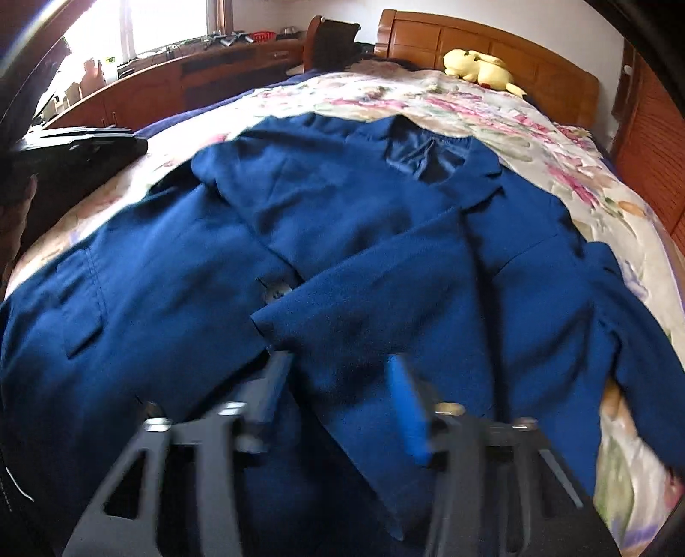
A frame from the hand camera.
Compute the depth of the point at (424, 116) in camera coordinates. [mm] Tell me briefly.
The range from the camera to the point at (424, 116) is 367 mm.

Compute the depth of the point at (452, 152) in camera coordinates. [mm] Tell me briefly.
The range from the camera to the point at (452, 152) is 239 mm.

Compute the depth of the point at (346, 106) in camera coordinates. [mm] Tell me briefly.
The range from the camera to the point at (346, 106) is 384 mm.

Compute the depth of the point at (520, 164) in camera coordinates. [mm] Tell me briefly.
The range from the camera to the point at (520, 164) is 269 mm.

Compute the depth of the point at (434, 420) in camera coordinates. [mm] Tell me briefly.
The range from the camera to the point at (434, 420) is 70 mm.

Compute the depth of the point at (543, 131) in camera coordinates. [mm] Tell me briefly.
The range from the camera to the point at (543, 131) is 535 mm.

